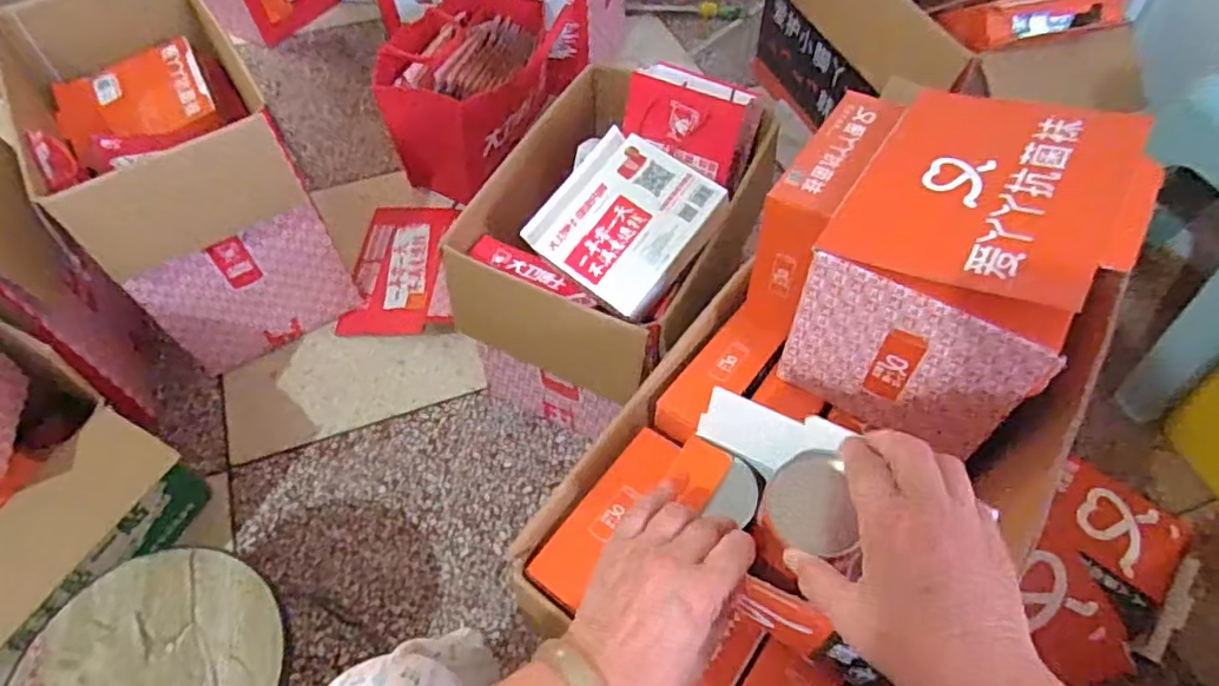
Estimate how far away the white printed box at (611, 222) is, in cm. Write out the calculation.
Edges: (676, 158), (574, 282)
Actual span ~ 21.0 cm
Apparent span = sqrt((676 - 574)**2 + (282 - 158)**2) = 161 px
Focal length ~ 690 px
Distance from the camera = focal length * actual span / apparent span = 690 * 21.0 / 161 = 90.0 cm
